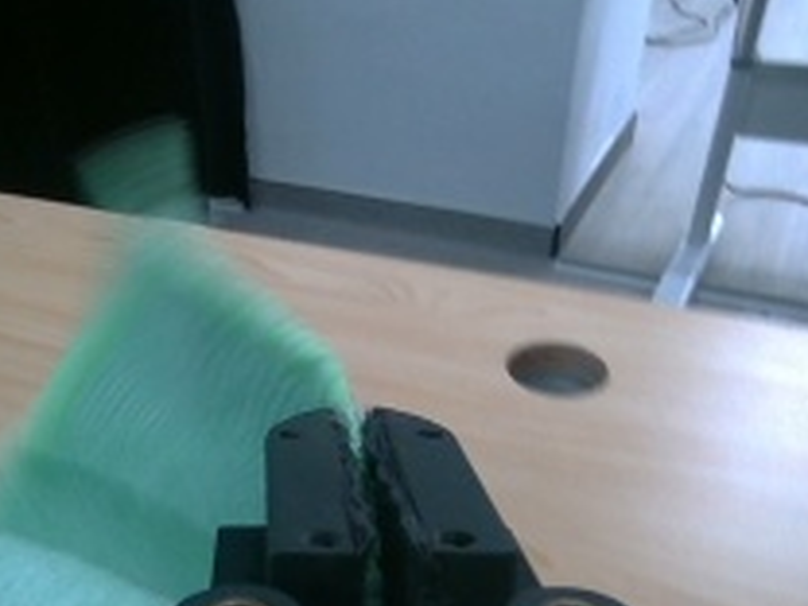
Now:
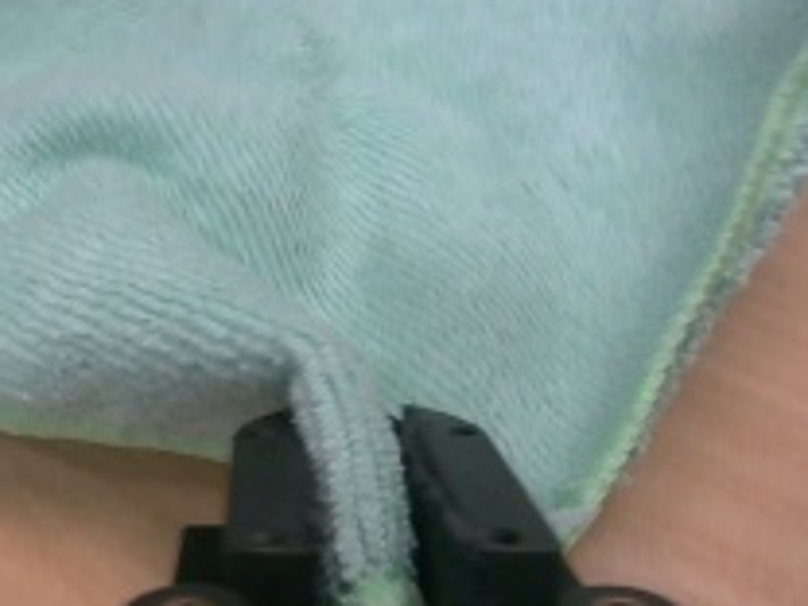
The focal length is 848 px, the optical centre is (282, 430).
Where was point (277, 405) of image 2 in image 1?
moved
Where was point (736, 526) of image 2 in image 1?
out of view
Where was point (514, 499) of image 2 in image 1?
on the gripper
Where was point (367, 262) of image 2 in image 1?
out of view
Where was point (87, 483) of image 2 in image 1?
out of view
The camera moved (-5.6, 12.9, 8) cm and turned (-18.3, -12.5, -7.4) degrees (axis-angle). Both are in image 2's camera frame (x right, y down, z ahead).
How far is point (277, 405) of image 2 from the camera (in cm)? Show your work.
Same point in image 1: it moved, so can't triangulate
Estimated depth ≈ 11.7 cm
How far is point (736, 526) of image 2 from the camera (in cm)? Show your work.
Same point in image 1: out of view, so can't triangulate
Estimated depth ≈ 12.2 cm
